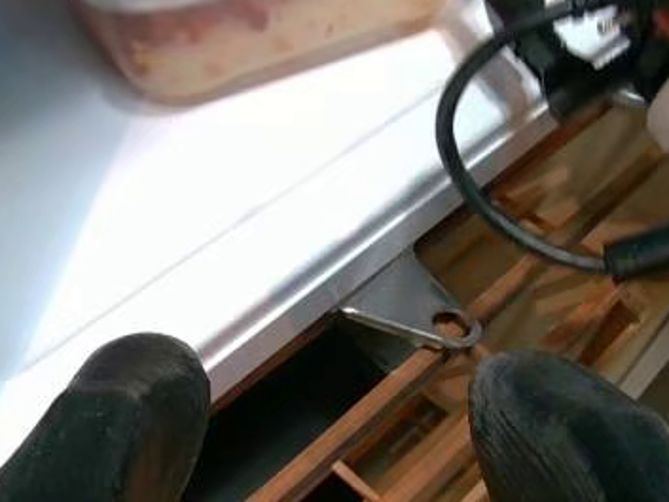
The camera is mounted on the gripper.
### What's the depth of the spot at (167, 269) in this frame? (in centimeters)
27.2 centimeters.

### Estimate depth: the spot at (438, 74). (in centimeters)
About 35.6 centimeters.

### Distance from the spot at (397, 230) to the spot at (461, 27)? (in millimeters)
Just about 131 millimeters.

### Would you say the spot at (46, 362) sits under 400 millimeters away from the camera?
yes

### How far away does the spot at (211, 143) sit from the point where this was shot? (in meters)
About 0.319 meters.

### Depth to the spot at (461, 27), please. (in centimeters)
The depth is 37.9 centimeters.

